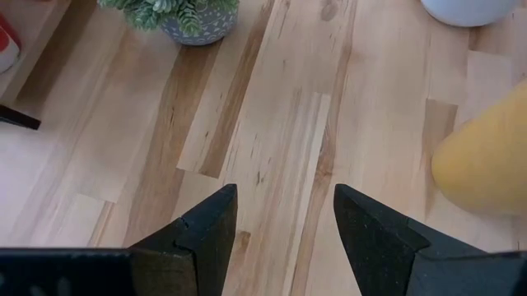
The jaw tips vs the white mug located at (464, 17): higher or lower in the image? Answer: In the image, the jaw tips appear lower than the white mug located at (464, 17).
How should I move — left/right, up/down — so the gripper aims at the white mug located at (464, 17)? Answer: Shift it 19.8 centimetres right and 9.2 centimetres up.
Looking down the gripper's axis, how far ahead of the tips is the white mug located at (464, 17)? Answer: Something like 21.3 centimetres.
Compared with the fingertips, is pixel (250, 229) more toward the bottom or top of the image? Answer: Pixel (250, 229) is closer to the bottom edge than the fingertips.
